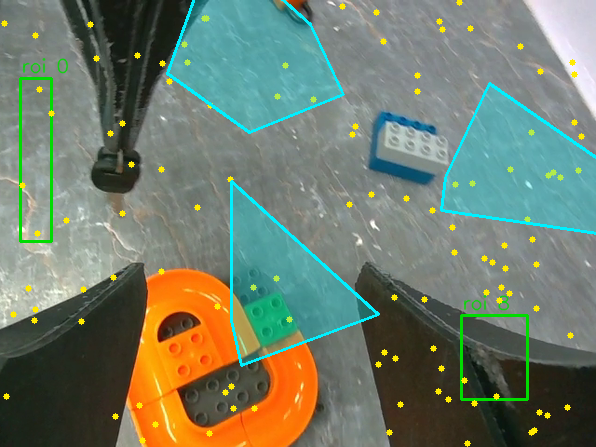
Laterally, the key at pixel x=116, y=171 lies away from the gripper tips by 6.8 centimeters left.
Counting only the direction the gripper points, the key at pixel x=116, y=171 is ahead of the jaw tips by 6.5 centimeters.
